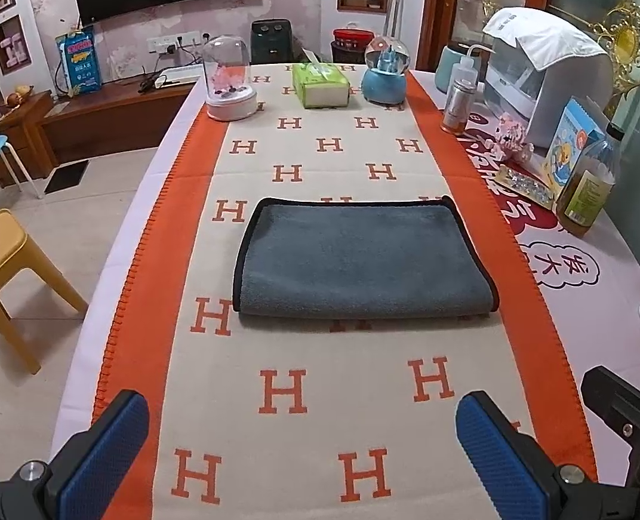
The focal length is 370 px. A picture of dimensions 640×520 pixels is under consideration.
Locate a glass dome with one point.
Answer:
(230, 83)

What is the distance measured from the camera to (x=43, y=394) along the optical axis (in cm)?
97.2

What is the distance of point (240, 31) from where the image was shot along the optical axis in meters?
1.85

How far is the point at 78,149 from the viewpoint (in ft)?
6.20

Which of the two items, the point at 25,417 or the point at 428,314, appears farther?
the point at 25,417

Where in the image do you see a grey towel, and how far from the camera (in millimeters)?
[364, 262], 427 millimeters

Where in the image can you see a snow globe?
(385, 71)

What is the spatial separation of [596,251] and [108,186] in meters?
2.07

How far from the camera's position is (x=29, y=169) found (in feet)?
5.80

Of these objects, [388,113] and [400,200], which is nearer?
[400,200]

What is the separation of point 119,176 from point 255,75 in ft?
4.36

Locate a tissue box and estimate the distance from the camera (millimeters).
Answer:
[320, 86], 686 millimeters

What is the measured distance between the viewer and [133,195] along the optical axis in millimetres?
1670

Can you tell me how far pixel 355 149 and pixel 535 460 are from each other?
599mm

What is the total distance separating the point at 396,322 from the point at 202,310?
8.36 inches

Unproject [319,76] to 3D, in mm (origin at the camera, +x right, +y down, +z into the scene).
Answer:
(2, -379, 692)

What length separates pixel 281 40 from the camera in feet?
5.64

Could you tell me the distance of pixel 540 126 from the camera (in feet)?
2.10

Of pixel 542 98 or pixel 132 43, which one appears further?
pixel 132 43

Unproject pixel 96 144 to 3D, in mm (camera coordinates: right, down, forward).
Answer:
(-1357, -742, 1885)

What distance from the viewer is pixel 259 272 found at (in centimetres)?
40.0
